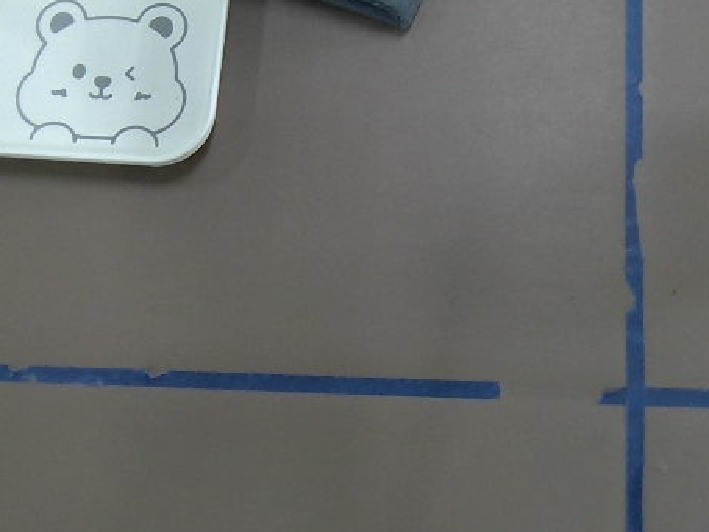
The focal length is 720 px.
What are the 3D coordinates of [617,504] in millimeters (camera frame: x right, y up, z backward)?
(139, -126, -373)

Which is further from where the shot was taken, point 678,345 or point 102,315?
point 102,315

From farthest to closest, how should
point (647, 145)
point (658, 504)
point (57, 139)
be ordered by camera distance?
point (57, 139), point (647, 145), point (658, 504)

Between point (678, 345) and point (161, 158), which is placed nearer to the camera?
point (678, 345)

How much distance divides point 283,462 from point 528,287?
0.544 ft

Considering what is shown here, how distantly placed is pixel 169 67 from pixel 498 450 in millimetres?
292

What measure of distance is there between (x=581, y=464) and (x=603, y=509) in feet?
0.084

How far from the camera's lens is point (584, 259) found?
1.306ft

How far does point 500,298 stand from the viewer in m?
0.398

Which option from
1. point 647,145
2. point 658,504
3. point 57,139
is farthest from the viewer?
point 57,139

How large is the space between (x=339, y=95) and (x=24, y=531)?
30.2 cm

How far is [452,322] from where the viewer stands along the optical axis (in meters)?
0.398

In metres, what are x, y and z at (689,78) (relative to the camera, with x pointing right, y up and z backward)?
(0.193, 0.108, -0.412)

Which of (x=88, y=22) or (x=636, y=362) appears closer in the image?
(x=636, y=362)

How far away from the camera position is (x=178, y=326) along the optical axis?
41.2cm

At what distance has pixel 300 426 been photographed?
395 millimetres

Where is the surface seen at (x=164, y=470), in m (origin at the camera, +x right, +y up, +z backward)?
(-0.104, -0.112, -0.398)

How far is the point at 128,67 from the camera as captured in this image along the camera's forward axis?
442 millimetres

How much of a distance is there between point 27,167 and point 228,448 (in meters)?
0.206

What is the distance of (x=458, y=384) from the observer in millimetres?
392

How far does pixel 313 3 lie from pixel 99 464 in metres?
0.294

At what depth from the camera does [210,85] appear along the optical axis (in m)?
0.433

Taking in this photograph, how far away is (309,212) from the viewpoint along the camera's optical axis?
1.369 feet
